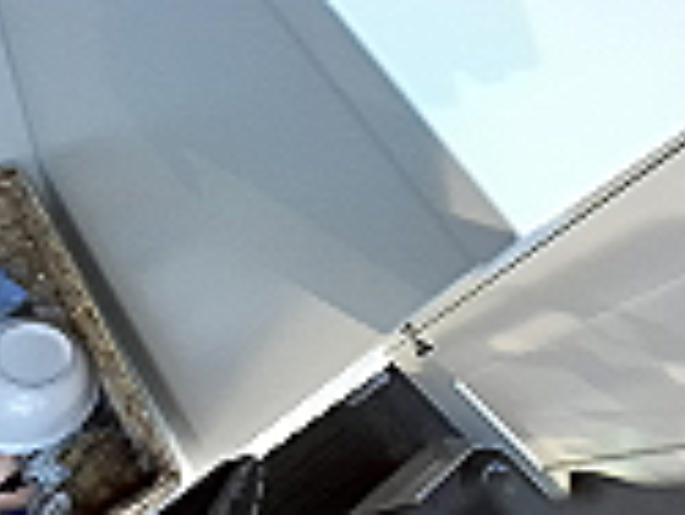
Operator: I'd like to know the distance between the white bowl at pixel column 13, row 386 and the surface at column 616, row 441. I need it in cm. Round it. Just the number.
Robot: 78
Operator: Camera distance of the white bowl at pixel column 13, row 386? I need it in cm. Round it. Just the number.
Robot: 57
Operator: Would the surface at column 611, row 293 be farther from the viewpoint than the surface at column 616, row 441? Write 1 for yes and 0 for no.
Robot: 0
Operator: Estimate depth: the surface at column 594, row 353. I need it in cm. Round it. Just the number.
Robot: 61
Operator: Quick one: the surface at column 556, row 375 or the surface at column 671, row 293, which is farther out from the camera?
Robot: surface at column 556, row 375
